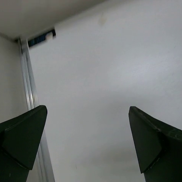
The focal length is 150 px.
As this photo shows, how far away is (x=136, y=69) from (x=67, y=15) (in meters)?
0.289

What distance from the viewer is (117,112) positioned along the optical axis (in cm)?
40.2

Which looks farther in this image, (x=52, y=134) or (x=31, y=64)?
(x=31, y=64)

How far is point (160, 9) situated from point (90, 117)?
1.142 ft

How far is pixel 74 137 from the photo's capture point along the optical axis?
0.436 m

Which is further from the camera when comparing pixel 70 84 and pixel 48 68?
pixel 48 68

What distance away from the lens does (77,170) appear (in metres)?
0.425

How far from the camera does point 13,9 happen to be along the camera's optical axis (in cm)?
45.1

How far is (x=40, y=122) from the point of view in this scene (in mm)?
132

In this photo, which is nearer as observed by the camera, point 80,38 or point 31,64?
point 80,38

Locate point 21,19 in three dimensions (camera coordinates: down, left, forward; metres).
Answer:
(-0.235, 0.230, 0.491)

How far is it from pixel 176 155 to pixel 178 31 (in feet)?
1.312

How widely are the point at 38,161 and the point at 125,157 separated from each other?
0.932ft

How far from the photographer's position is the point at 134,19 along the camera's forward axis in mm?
410

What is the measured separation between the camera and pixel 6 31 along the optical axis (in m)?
0.529

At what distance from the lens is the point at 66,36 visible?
1.564ft

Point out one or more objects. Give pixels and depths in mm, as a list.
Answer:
- metal rail (31,98): 533 mm

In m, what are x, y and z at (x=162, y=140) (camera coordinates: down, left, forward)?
(0.025, -0.037, 0.076)
